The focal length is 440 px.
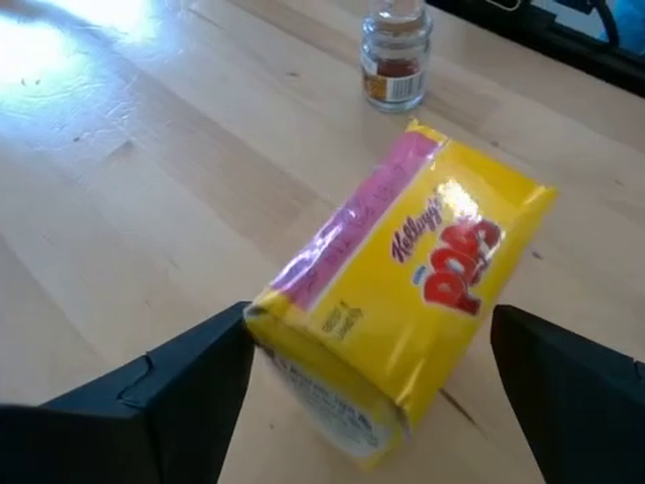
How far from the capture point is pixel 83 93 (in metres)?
0.322

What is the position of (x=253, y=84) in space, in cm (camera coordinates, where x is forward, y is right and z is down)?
(30.9, -4.9, -11.2)

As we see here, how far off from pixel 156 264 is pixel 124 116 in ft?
0.414

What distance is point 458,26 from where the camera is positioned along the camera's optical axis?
12.67 inches

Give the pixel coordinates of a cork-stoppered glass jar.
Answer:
(395, 61)

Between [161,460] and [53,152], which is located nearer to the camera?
[161,460]

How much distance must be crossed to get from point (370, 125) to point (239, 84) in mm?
102

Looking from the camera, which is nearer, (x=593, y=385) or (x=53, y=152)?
(x=593, y=385)

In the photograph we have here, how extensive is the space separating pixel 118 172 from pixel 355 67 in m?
0.175

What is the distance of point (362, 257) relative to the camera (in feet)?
0.302

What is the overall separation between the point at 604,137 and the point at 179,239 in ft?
0.851

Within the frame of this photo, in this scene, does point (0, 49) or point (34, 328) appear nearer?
point (34, 328)

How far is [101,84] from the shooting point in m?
0.325

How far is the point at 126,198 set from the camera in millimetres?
269

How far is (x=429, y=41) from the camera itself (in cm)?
25.0

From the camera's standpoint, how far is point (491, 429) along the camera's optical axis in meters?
0.185

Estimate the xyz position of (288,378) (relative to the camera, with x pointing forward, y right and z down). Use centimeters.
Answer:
(10.5, -0.8, 3.3)

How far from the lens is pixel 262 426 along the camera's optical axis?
196 mm
